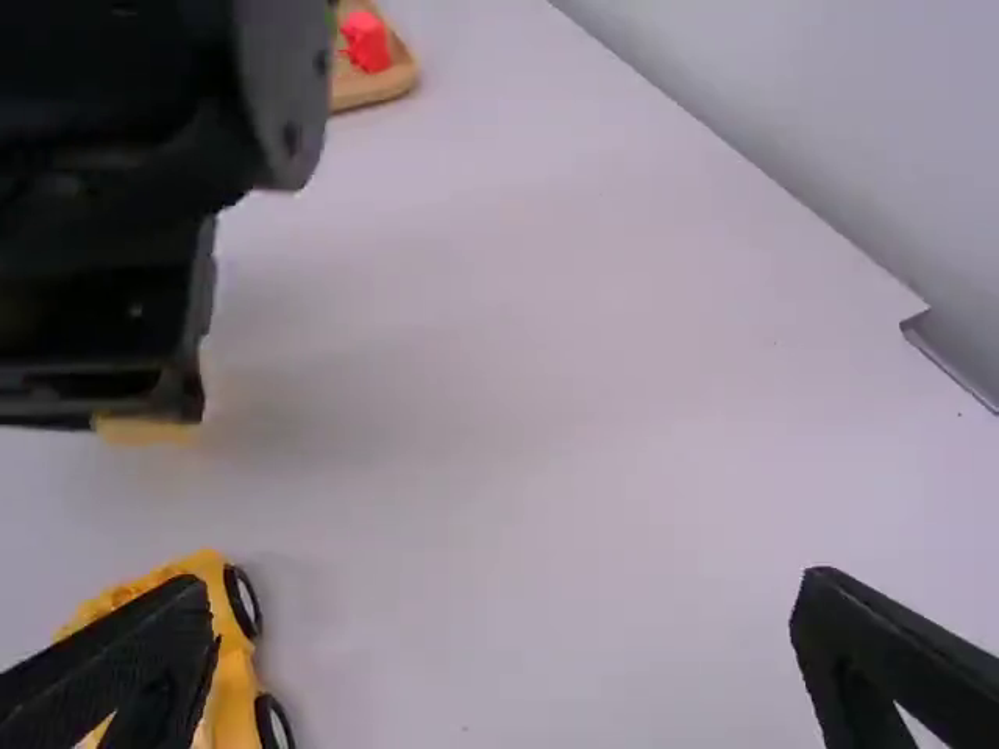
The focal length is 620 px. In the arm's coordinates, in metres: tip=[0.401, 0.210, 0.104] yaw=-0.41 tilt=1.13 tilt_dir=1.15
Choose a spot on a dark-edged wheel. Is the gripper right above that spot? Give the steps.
Dark-edged wheel: at (244, 601)
Where the gripper would land: (503, 747)
Error right in the picture ≈ -0.093 m
Error up in the picture ≈ 0.043 m
Picture right, in the arm's axes = (cos(yaw), sin(yaw)) = (cos(-0.41), sin(-0.41)) = (0.917, -0.399)
Picture up, in the arm's axes = (-sin(yaw), cos(yaw)) = (0.399, 0.917)
Move = error right × picture right + error up × picture up = -0.093 × (0.917, -0.399) + 0.043 × (0.399, 0.917) = (-0.068, 0.077) m
Target = tip + move = (0.401, 0.210) + (-0.068, 0.077) = (0.333, 0.287) m
Distance to move = √((-0.068)² + 0.077²) = 0.103 m
Lined up (within 0.02 m)? 0.103 ≥ 0.02, so no
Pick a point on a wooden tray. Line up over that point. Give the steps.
Wooden tray: at (355, 89)
Where the gripper would land: (503, 747)
Error right in the picture ≈ -0.105 m
Error up in the picture ≈ 0.412 m
Picture right, in the arm's axes = (cos(yaw), sin(yaw)) = (cos(-0.41), sin(-0.41)) = (0.917, -0.399)
Picture up, in the arm's axes = (-sin(yaw), cos(yaw)) = (0.399, 0.917)
Move = error right × picture right + error up × picture up = -0.105 × (0.917, -0.399) + 0.412 × (0.399, 0.917) = (0.068, 0.420) m
Target = tip + move = (0.401, 0.210) + (0.068, 0.420) = (0.469, 0.630) m
Distance to move = √(0.068² + 0.420²) = 0.425 m
Lined up before the move (within 0.02 m)? 0.425 ≥ 0.02, so no
